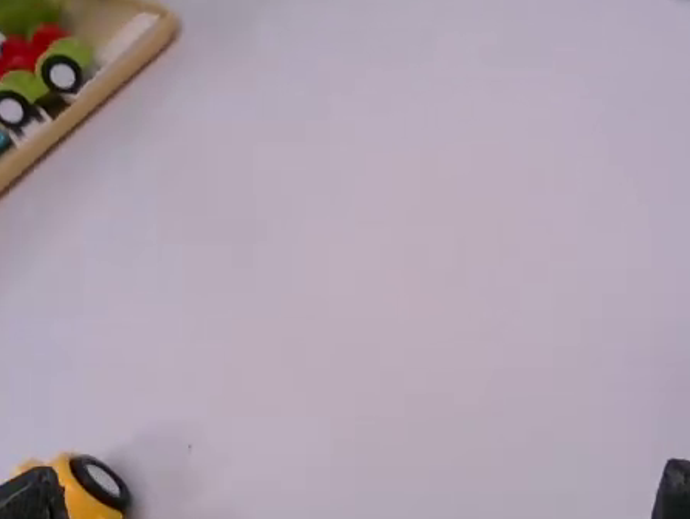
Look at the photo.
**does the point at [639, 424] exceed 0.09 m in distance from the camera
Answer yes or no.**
Yes

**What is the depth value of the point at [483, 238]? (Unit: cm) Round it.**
I'd say 24 cm.

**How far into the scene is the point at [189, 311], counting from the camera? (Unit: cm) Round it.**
I'd estimate 29 cm.

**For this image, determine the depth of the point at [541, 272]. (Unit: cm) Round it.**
Somewhere near 22 cm.

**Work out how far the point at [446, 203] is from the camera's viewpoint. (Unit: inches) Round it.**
10 in.

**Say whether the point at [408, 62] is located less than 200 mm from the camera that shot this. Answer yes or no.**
No

